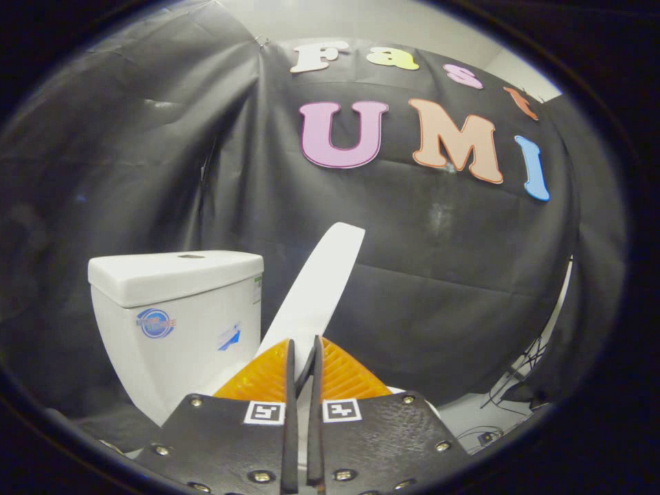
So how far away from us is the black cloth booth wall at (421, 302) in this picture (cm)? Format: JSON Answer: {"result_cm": 70.9}
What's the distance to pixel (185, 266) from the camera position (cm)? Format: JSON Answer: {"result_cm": 25.9}
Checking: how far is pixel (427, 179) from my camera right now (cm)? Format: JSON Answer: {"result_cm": 71.8}
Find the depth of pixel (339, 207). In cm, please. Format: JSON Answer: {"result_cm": 81.3}
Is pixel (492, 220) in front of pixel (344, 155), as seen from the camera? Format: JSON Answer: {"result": true}
